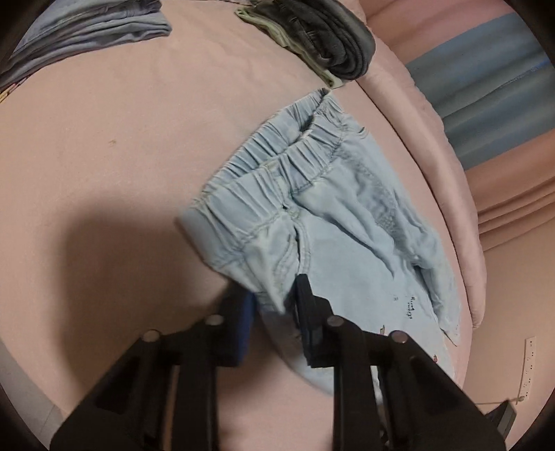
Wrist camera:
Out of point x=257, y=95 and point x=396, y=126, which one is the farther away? Point x=396, y=126.
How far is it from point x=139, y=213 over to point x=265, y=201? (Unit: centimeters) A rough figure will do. 7cm.
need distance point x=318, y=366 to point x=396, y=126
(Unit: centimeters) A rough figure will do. 54cm.
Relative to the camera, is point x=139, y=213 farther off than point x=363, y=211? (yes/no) No.
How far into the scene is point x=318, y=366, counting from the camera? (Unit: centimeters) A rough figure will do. 7cm.
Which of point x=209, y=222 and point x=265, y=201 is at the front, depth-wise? Point x=209, y=222.
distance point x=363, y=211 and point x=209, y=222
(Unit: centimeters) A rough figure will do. 14cm.
